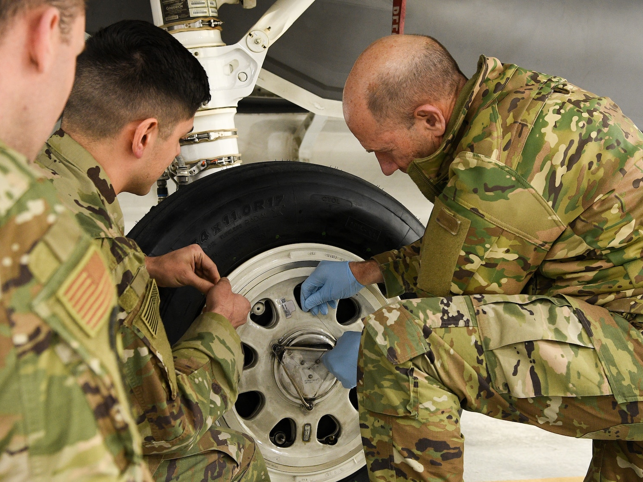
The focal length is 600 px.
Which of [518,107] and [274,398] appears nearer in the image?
[518,107]

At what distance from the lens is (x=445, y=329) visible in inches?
51.6

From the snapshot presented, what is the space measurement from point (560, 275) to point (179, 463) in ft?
3.09

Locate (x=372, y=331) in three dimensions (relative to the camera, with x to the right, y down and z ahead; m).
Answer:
(0.11, 0.20, 1.32)

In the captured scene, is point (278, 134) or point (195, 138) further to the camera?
point (278, 134)

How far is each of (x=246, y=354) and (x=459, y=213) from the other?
719 millimetres

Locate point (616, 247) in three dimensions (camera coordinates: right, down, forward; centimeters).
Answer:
(63, 1, 135)

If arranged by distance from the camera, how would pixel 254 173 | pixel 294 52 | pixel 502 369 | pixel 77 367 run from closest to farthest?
pixel 77 367 < pixel 502 369 < pixel 254 173 < pixel 294 52

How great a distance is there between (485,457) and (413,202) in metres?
1.15

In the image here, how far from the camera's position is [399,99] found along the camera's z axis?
149cm

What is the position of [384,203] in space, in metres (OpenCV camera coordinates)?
(0.18, -0.11, 1.79)

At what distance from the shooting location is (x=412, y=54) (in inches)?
58.4

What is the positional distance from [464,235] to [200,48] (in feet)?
2.87

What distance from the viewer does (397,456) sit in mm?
1297

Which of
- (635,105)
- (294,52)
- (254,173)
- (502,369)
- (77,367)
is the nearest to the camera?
(77,367)

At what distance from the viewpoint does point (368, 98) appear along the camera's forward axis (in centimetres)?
151

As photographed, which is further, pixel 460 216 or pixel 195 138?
pixel 195 138

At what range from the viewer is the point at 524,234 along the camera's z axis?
1325mm

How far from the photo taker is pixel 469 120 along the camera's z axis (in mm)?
1457

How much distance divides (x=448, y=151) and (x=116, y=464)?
1.16 m

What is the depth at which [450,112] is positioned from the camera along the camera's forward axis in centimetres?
151

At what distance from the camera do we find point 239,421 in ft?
5.29

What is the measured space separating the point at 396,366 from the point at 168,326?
60 centimetres
